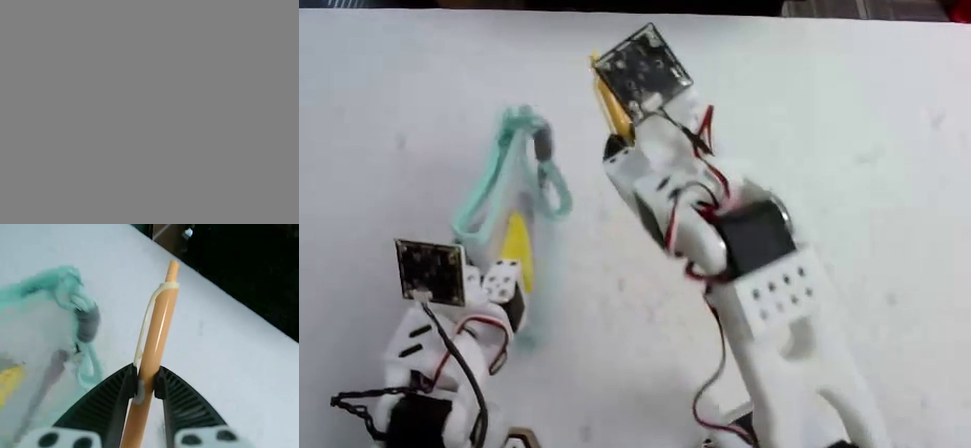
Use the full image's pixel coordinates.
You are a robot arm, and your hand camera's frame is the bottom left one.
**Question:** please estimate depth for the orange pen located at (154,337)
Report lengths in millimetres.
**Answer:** 133 millimetres

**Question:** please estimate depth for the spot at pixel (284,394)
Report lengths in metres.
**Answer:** 0.361 metres

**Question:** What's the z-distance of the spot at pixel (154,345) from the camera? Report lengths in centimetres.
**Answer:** 13.3 centimetres

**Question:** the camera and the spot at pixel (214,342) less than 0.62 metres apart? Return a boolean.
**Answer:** true

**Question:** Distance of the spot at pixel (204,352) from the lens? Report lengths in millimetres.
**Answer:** 374 millimetres

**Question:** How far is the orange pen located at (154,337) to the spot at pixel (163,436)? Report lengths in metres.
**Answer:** 0.218 metres

